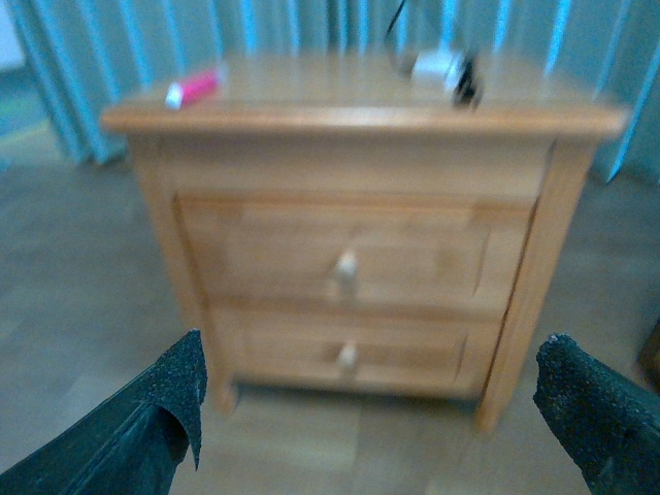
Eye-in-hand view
Which of these is closer to the viewer: the shallower drawer at 413,351 or the spot at pixel 319,35?
=> Going with the shallower drawer at 413,351.
How far into the scene is the spot at pixel 483,301, counting from the camera in centimetres?
=> Approximately 47.4 cm.
does the spot at pixel 547,415 sit further than 24 cm away from the lens
(Y/N)
=> N
is the spot at pixel 168,452 closer than 20 cm to the camera
(Y/N)
=> Y
Say the depth of the spot at pixel 618,134. Report lengths in centimetres.
=> Around 34.9 cm.
From where this photo was taken, how far away is the spot at pixel 343,187 in centimetres?
=> 41.4 cm or so.
How far does the camera sit from the spot at pixel 528,189 in centimetres?
=> The spot at pixel 528,189 sits about 39.4 cm away.
The spot at pixel 319,35 to the shallower drawer at 413,351, how far in centimetres?
=> Best guess: 110.8 cm.
